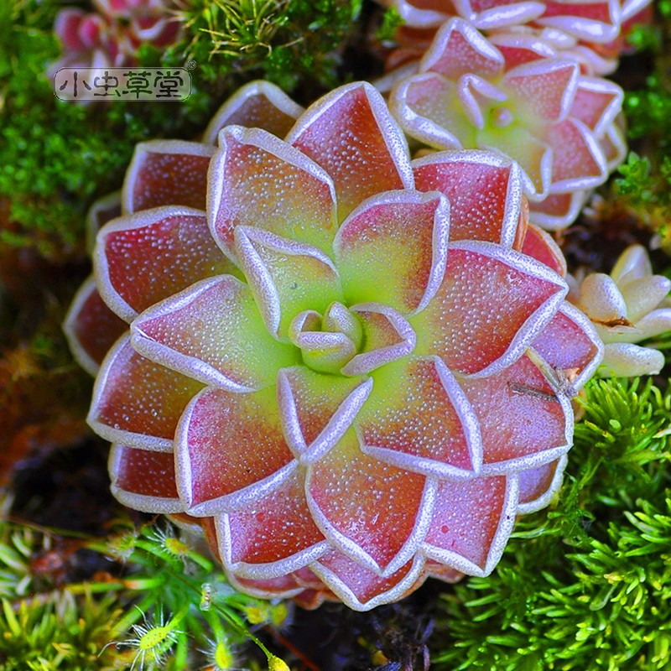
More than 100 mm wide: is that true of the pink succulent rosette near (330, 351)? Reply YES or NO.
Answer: NO
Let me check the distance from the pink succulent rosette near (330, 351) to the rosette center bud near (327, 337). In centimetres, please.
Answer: 0.3 cm
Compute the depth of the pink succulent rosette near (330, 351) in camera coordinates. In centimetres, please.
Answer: 13.0 cm
